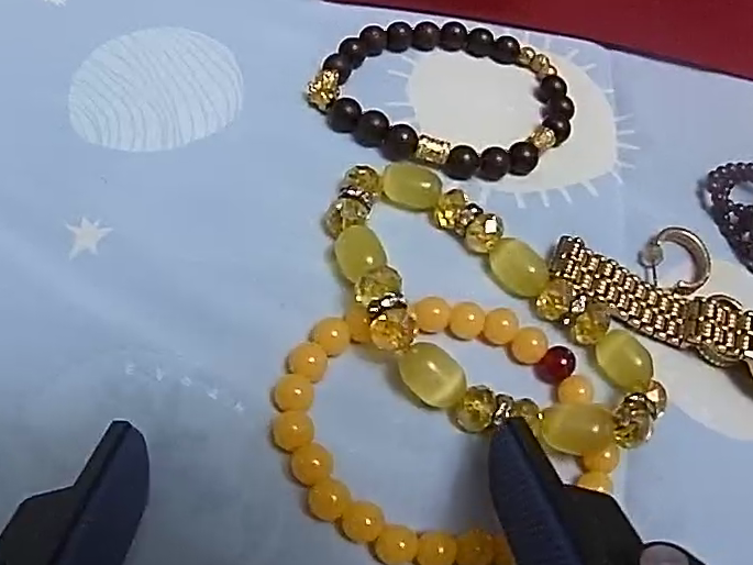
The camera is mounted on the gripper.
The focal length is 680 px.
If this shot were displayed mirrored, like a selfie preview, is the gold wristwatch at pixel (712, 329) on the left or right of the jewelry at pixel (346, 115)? left
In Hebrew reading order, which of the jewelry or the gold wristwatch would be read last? the jewelry
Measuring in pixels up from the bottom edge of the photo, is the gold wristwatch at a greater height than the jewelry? no
